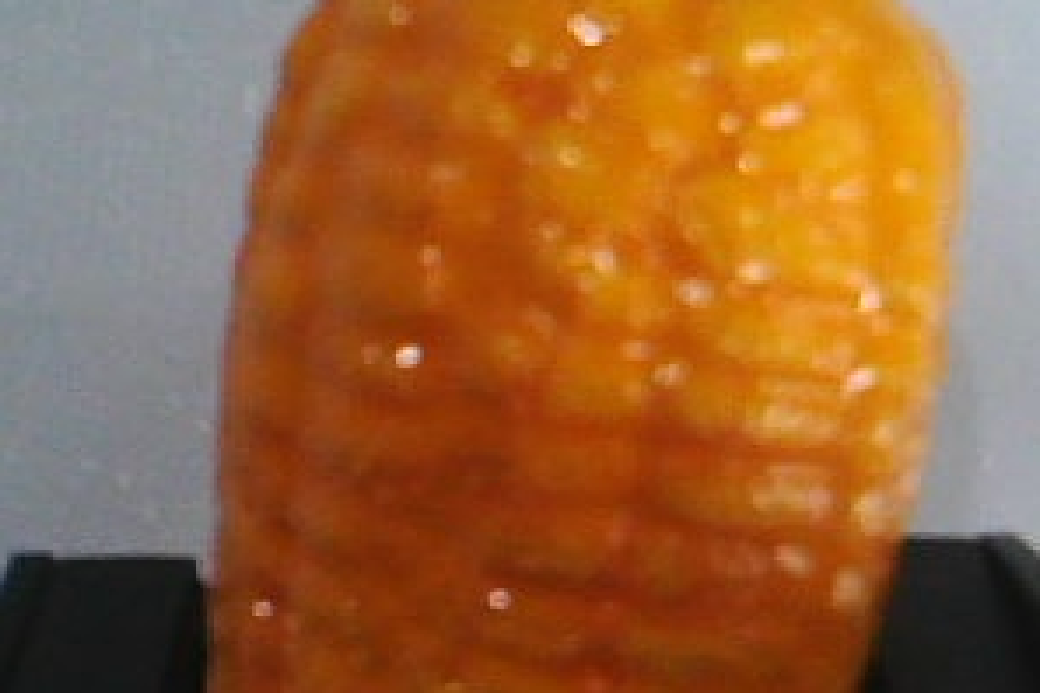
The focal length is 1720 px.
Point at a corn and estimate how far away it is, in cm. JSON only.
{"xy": [590, 320], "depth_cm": 8.5}
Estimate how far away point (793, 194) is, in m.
0.087
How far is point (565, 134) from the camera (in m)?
0.085
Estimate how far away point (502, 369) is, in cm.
8.6
